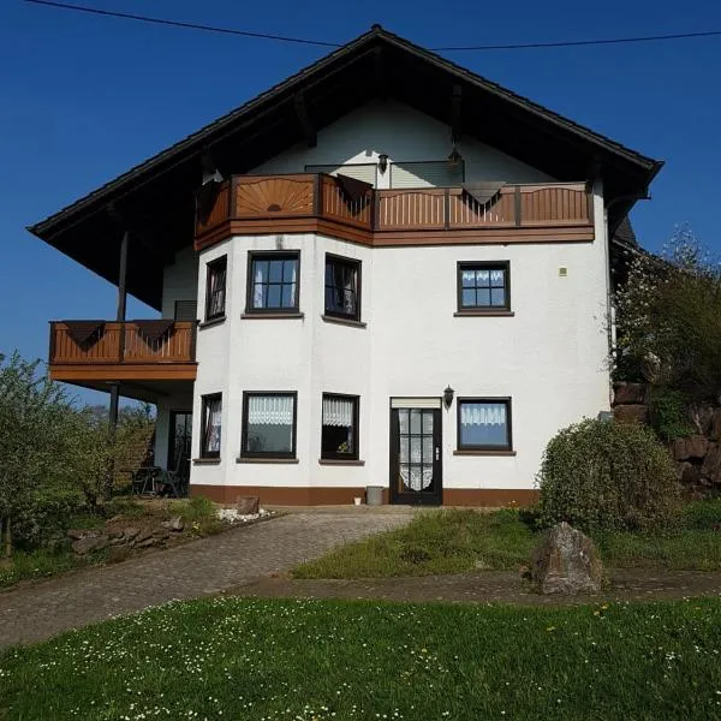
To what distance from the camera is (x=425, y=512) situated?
15219 mm

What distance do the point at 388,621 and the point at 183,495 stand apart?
1417 cm

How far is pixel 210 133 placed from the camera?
1892cm

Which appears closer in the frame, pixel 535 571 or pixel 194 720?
pixel 194 720

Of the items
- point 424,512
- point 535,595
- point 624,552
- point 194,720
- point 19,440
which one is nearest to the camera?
point 194,720

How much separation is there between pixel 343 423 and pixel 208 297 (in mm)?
4288

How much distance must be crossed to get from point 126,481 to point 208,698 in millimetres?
12932

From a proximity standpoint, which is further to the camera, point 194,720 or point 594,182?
point 594,182

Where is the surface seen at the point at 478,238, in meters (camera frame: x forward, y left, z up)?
(18.69, -2.62, 2.70)

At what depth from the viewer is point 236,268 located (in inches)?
718

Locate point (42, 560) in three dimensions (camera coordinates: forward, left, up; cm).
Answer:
(1184, 446, -281)

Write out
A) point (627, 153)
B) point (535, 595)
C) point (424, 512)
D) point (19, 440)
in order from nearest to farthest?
point (535, 595) < point (19, 440) < point (424, 512) < point (627, 153)

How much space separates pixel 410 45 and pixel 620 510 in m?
11.7

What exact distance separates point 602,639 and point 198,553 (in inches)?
279

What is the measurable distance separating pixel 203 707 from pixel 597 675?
2474 millimetres

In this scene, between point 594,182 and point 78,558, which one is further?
point 594,182

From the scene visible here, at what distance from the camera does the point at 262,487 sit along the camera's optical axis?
17.3 metres

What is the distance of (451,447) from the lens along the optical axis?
1797cm

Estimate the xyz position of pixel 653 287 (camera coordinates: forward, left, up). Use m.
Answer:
(17.50, -6.07, 1.51)

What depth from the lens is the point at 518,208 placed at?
1864cm

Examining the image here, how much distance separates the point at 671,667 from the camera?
5.25 m

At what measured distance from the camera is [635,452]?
1163 cm

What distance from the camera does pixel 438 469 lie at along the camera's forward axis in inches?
710
